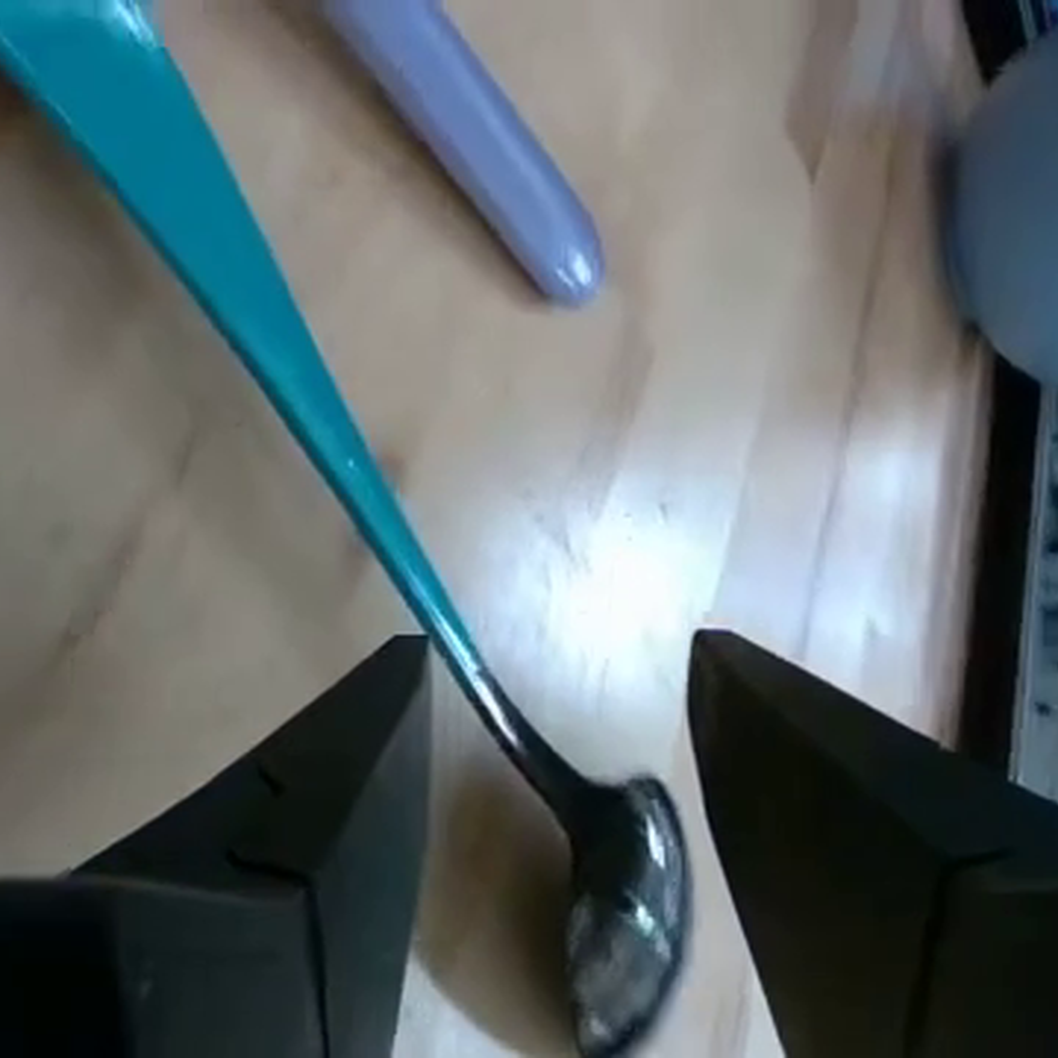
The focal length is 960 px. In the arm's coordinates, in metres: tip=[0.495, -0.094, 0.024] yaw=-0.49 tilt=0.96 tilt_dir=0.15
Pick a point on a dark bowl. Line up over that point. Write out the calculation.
Dark bowl: at (621, 900)
Spot straight below the gripper: (382, 687)
Gap right in the image ≈ 0.038 m
Gap up in the image ≈ -0.032 m
Image right, in the arm's axes = (cos(yaw), sin(yaw)) = (cos(-0.49), sin(-0.49)) = (0.882, -0.471)
Image up, in the arm's axes = (-sin(yaw), cos(yaw)) = (0.471, 0.882)
Move = gap right × image right + gap up × image up = 0.038 × (0.882, -0.471) + (-0.032) × (0.471, 0.882) = (0.018, -0.046) m
Target = tip + move = (0.495, -0.094) + (0.018, -0.046) = (0.513, -0.140) m
Distance to move = √(0.018² + (-0.046)²) = 0.049 m
Already lined up (within 0.02 m)? 0.049 ≥ 0.02, so no
